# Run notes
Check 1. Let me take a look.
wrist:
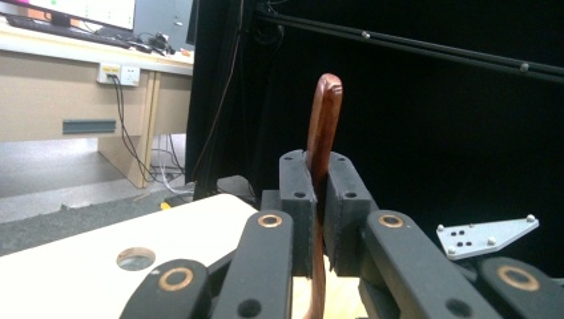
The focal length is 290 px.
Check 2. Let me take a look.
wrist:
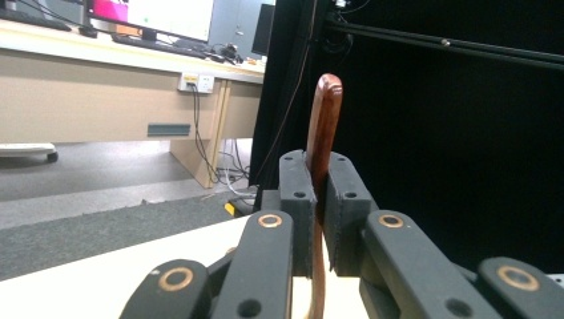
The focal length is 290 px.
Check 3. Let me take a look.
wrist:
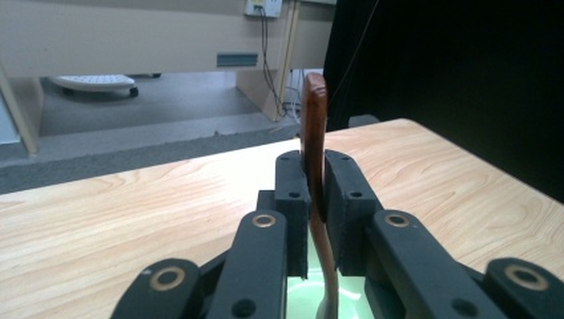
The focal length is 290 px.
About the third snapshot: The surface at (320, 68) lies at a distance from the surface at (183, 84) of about 0.936 m.
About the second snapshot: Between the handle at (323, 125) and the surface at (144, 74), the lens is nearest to the handle at (323, 125).
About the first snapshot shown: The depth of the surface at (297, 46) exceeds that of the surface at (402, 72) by 0.300 m.
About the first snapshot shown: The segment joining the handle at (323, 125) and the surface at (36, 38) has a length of 1.405 m.
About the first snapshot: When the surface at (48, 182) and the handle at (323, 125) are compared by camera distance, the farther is the surface at (48, 182).
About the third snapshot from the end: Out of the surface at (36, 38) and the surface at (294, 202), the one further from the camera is the surface at (36, 38).
